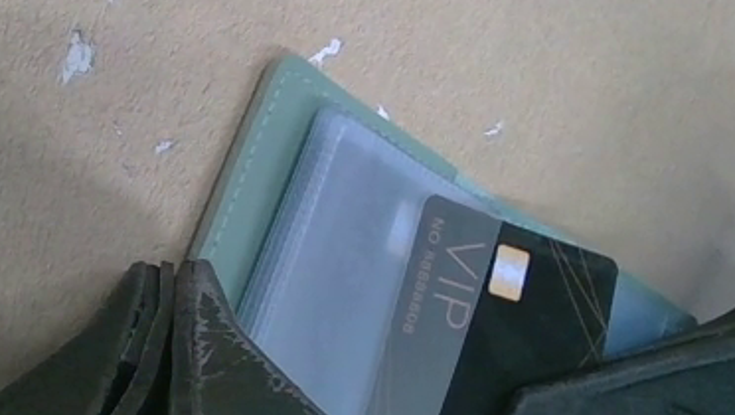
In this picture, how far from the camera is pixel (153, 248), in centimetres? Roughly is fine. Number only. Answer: 15
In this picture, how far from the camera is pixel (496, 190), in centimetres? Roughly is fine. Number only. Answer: 21
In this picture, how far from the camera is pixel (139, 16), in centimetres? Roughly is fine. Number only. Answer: 14
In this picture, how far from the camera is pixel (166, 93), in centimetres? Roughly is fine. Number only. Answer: 15
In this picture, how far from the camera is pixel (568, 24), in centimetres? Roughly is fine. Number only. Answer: 22
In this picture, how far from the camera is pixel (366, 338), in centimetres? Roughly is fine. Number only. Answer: 18
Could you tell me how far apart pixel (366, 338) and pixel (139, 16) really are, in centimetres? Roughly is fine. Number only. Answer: 8
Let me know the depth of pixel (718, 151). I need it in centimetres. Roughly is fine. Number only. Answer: 28
